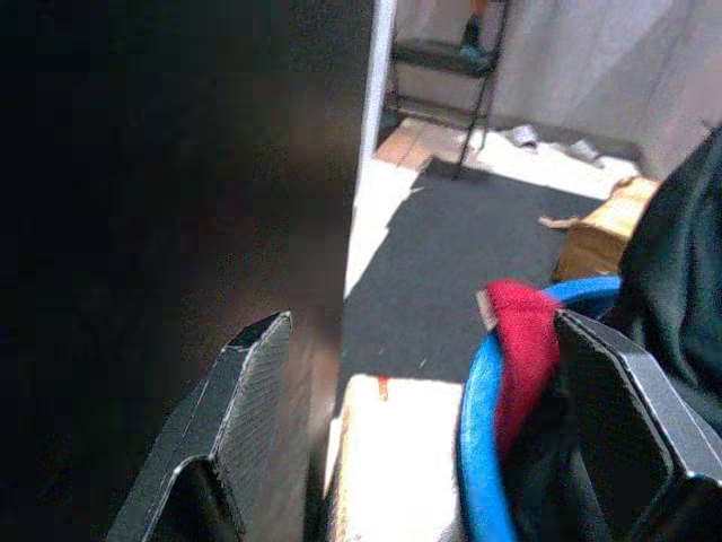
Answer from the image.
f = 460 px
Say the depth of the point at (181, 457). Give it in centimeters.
6.8
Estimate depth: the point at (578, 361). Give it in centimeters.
9.6
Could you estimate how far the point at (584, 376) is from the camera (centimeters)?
9.3
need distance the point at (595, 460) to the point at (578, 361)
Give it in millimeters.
19
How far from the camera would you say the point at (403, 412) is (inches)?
23.0
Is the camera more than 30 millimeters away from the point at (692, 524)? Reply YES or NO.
YES
